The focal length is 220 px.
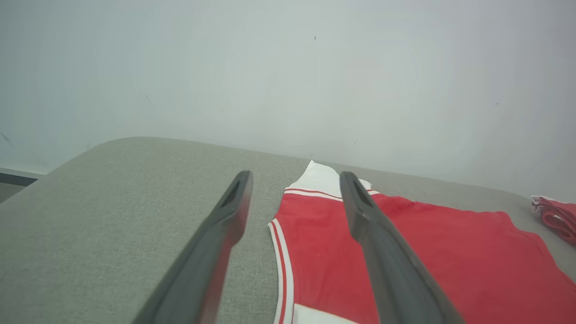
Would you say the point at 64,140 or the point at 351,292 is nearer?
the point at 351,292

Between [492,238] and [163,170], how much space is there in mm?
538

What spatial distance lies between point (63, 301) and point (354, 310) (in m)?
0.253

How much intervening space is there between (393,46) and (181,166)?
56.4cm

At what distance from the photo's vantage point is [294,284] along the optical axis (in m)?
0.213

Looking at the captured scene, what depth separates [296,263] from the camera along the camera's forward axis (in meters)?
0.232

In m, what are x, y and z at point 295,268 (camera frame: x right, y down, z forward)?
(0.009, 0.119, 0.227)

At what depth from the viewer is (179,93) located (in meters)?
0.582

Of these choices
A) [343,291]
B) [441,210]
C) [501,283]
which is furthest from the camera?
[441,210]

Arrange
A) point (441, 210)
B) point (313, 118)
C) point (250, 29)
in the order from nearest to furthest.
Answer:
point (441, 210), point (250, 29), point (313, 118)

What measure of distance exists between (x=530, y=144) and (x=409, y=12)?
615mm

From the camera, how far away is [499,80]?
0.586 metres

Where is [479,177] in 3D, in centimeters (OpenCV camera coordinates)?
(66.1, 8.1, 72.7)

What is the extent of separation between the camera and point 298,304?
19.6 cm

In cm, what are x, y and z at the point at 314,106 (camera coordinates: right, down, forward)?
(7.5, -13.3, 60.7)

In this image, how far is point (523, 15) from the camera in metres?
0.511

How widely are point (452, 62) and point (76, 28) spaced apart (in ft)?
3.153

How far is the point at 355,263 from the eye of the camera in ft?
0.796

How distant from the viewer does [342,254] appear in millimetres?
250

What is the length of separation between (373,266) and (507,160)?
3.104 ft

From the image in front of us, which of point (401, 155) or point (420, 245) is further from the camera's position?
point (401, 155)

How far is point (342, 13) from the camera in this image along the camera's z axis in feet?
1.681

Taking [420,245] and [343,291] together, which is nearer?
[343,291]
